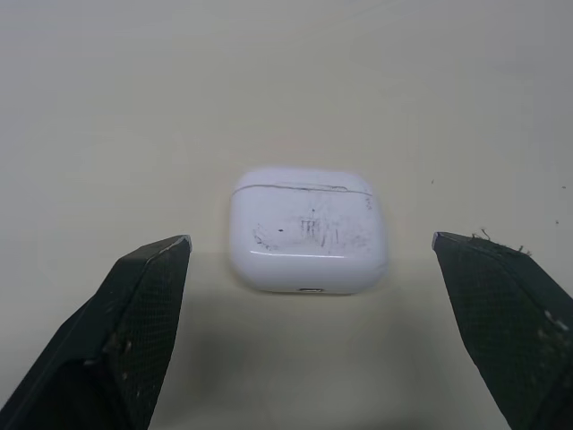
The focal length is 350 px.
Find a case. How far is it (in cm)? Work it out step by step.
Position in the image: (309, 229)
Edge pixels: (230, 228), (384, 233)
Size in pixels = sqrt((384 - 230)^2 + (233 - 228)^2) = 154 px
Real size ≈ 4.8 cm
Distance from the camera = focal length * real size / size in pixels = 350 * 4.8 / 154 = 10.9 cm
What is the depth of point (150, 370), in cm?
7.0
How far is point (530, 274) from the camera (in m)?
0.068
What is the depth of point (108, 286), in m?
0.066
